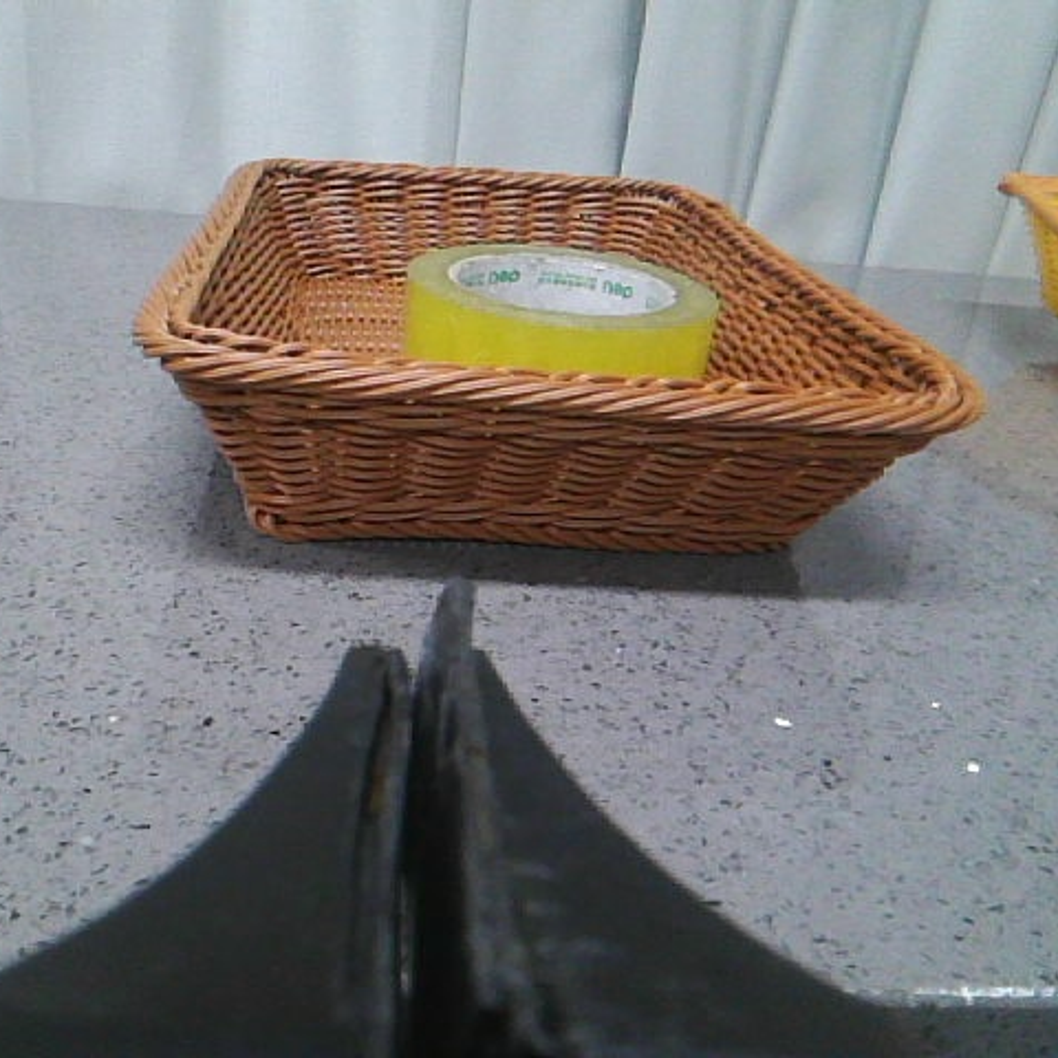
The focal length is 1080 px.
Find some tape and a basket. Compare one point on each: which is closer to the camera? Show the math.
Tape: pixel (486, 303), depth ≈ 35.3 cm
Basket: pixel (349, 439), depth ≈ 29.3 cm
Comparison: 29.3 < 35.3
Answer: basket
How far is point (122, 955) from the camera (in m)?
0.062
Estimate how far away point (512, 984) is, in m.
0.062
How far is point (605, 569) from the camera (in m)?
0.329
